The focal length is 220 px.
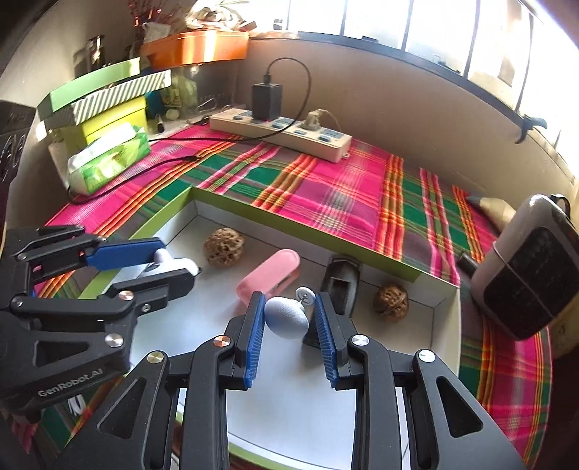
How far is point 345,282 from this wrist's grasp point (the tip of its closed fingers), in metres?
0.041

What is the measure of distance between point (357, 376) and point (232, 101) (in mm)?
633

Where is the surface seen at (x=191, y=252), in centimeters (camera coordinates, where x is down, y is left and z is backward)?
(0.8, 8.0, -17.5)

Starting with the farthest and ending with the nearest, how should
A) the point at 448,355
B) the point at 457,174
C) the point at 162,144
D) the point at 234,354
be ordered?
the point at 457,174 → the point at 162,144 → the point at 448,355 → the point at 234,354

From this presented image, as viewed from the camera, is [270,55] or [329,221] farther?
[270,55]

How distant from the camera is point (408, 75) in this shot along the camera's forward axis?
0.998ft

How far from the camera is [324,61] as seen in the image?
36.8 centimetres

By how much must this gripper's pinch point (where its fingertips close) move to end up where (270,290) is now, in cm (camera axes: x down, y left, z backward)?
(-0.5, 1.2, -1.4)

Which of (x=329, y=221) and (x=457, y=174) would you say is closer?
(x=329, y=221)

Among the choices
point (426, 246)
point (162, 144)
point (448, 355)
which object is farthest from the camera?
point (162, 144)

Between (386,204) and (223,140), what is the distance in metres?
0.273

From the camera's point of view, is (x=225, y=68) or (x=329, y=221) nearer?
(x=329, y=221)

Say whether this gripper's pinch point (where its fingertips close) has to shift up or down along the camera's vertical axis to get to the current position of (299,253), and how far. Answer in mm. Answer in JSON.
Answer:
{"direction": "up", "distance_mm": 28}

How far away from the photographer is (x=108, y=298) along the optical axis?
0.076 m

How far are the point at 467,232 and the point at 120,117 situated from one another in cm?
61.5

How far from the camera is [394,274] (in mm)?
151

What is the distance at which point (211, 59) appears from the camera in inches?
12.99

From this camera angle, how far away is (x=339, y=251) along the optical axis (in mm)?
161

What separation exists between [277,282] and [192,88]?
488 mm

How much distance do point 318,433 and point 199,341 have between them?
97mm

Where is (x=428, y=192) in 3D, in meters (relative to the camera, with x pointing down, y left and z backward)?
(-0.079, -0.223, -0.297)

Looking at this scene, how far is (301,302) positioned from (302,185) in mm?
170

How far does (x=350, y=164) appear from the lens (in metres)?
0.315

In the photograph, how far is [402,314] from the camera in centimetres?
13.5

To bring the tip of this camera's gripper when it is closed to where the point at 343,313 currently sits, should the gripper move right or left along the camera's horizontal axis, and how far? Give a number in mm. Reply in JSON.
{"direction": "right", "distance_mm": 33}

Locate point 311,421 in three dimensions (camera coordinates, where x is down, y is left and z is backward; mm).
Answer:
(107, -14, -102)

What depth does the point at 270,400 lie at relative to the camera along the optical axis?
0.110 metres
